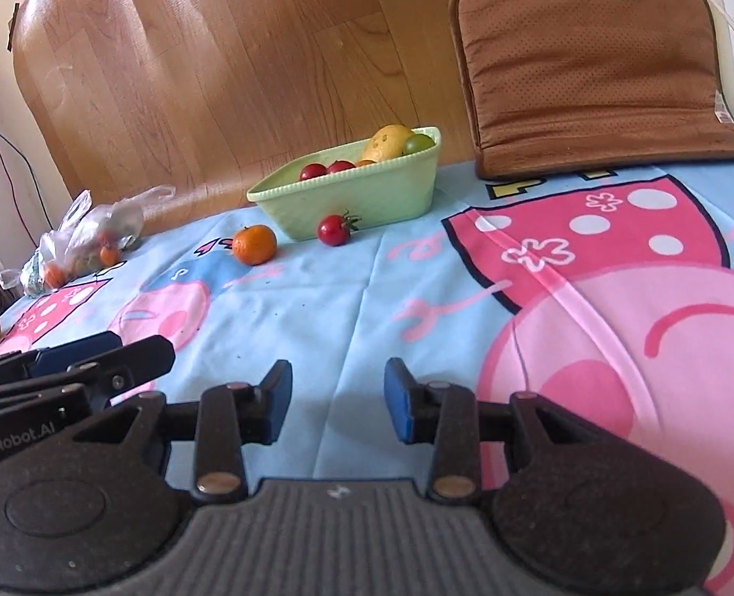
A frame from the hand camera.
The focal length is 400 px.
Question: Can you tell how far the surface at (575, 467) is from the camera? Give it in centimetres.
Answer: 5.8 cm

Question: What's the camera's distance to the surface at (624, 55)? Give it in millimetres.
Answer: 334 mm

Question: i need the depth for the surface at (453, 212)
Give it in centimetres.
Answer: 30.2 cm

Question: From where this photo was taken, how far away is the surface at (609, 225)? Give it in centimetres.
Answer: 22.1 cm

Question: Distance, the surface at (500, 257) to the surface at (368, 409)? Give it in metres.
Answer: 0.123 m

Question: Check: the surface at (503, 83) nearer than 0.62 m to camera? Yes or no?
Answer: yes

